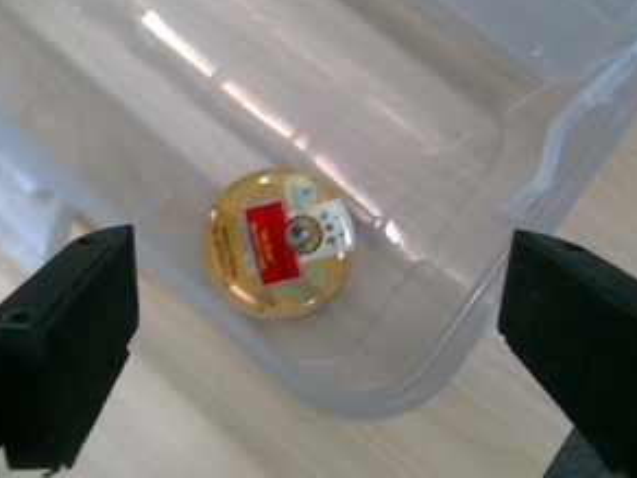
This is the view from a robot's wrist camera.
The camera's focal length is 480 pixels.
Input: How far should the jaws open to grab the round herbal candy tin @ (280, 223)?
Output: Approximately 0.068 meters.
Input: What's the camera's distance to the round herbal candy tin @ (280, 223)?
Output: 0.219 meters or so.
